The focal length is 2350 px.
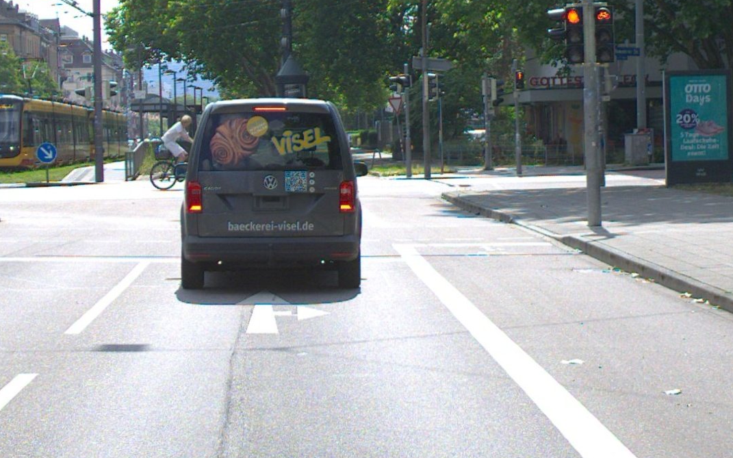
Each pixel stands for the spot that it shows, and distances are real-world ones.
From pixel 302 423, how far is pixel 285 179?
32.0 ft

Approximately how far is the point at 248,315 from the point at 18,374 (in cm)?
491

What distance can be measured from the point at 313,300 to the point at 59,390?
298 inches

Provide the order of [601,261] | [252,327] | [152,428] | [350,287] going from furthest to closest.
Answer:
[601,261] → [350,287] → [252,327] → [152,428]

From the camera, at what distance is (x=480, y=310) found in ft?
65.3

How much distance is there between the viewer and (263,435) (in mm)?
11895

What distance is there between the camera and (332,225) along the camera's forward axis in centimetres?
2198

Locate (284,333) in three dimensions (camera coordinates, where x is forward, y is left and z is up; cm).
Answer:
(1774, 62, -79)

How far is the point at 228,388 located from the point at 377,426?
6.58 feet

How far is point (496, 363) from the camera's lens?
1557cm

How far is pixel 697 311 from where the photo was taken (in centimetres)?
1980

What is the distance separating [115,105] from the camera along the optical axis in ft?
244

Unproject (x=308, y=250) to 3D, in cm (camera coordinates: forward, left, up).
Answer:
(2190, 54, -20)

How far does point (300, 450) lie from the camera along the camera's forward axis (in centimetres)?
1123

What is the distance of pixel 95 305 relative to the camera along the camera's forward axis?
20.6 metres

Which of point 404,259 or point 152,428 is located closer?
point 152,428

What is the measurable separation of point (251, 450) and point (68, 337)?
647 centimetres

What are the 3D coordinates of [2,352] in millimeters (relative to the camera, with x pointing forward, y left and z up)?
(16334, 2538, -856)

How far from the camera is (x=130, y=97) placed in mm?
74323

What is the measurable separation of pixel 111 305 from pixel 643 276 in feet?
21.6

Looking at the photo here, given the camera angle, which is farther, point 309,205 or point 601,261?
point 601,261

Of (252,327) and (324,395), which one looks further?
(252,327)

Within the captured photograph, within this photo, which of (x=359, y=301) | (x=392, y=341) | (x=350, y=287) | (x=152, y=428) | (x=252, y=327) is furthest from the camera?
(x=350, y=287)
